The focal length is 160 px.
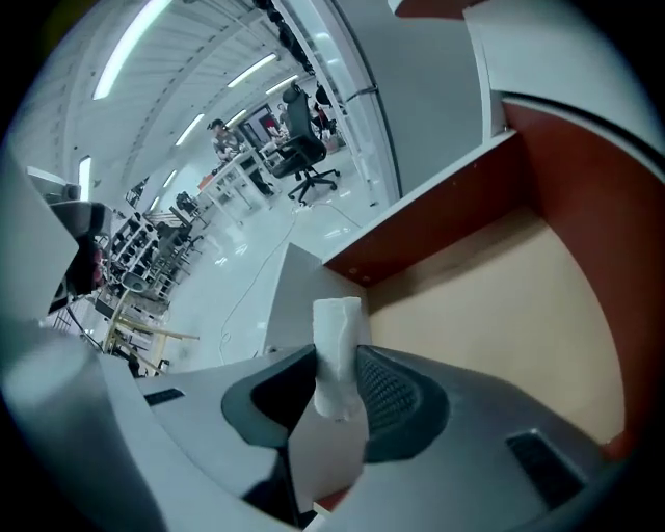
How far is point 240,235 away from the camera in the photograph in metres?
1.968

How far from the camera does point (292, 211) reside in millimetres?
1741

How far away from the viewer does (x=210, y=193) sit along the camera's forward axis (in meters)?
1.856

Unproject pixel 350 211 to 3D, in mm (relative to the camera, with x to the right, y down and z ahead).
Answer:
(149, -494, 1325)

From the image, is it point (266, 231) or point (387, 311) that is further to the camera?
point (266, 231)

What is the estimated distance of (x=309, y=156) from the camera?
139.8 cm

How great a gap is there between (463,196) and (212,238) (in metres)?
3.457

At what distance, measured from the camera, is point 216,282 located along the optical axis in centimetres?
153.3

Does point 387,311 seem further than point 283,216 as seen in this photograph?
No

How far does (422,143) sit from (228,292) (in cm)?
172.9

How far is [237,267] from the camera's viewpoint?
1509 millimetres

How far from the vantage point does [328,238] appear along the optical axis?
1.218 m

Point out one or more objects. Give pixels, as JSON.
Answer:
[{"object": "roll", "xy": [337, 348]}]

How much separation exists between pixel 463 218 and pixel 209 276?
2.321 meters

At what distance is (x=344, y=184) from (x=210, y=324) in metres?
2.007

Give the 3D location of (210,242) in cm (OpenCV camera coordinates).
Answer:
(-225.7, -46.4, 243.3)

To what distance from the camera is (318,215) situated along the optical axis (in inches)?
58.06

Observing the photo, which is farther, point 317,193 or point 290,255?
point 317,193
